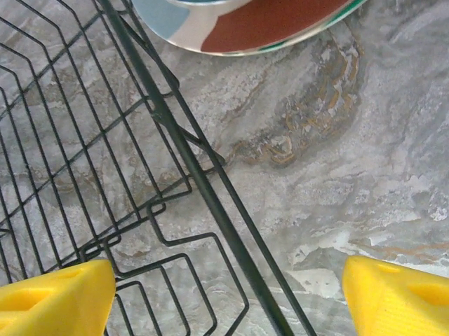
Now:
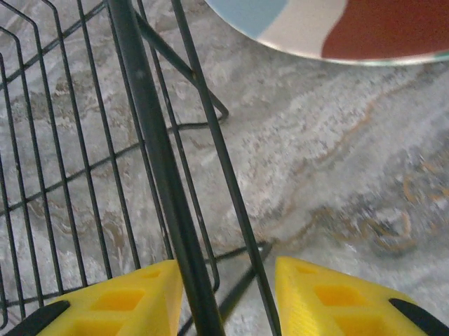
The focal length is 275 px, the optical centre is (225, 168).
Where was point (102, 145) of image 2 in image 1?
[88, 118]
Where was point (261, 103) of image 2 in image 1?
[199, 76]
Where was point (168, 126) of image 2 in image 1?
[138, 99]
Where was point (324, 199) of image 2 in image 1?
[240, 136]
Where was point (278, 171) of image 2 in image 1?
[211, 121]
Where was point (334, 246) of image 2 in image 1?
[247, 166]
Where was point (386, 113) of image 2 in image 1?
[274, 76]
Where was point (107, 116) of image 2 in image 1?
[91, 97]
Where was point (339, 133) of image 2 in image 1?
[248, 91]
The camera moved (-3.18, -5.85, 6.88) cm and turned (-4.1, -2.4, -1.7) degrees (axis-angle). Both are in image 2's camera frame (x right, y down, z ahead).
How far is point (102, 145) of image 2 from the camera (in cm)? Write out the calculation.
In image 1: (88, 118)
Lens distortion: small
Without the rotation = (88, 118) rotated by (4.1, 2.4, 1.7) degrees = (102, 95)
Disparity in y = 95 − 145 = -50 px
Pixels from centre = 95 − 168 = -73 px
Depth = (focal length × move down − pixels from centre × move ahead) / disparity = (275 × (-5.85) − (-73) × 6.88) / (-50) = (-1608.75 − (-502.24)) / (-50) = -1106.51 / (-50) = 22.1 cm
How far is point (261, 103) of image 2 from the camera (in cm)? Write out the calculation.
In image 1: (199, 76)
Lens distortion: small
Without the rotation = (199, 76) rotated by (4.1, 2.4, 1.7) degrees = (213, 53)
Disparity in y = 53 − 103 = -50 px
Pixels from centre = 53 − 168 = -115 px
Depth = (focal length × move down − pixels from centre × move ahead) / disparity = (275 × (-5.85) − (-115) × 6.88) / (-50) = (-1608.75 − (-791.2)) / (-50) = -817.55 / (-50) = 16.4 cm
